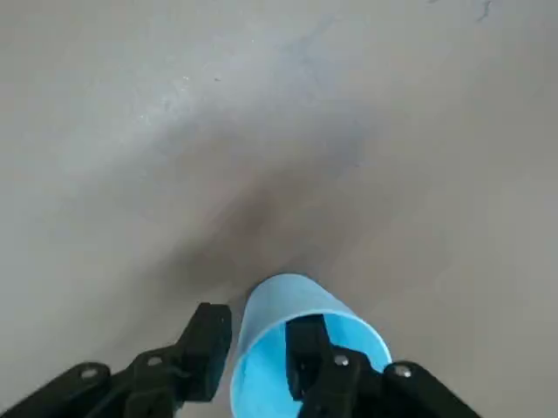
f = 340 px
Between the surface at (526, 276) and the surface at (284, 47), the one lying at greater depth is the surface at (526, 276).
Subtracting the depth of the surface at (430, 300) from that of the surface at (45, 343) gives -4.3 cm.
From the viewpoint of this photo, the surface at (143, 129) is 19.4 cm away.
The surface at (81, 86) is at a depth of 18.4 cm.
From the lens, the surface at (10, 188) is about 18.9 cm away.
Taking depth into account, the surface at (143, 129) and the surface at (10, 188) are 8.1 cm apart.
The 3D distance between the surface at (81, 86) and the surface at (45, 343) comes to 16.0 cm.
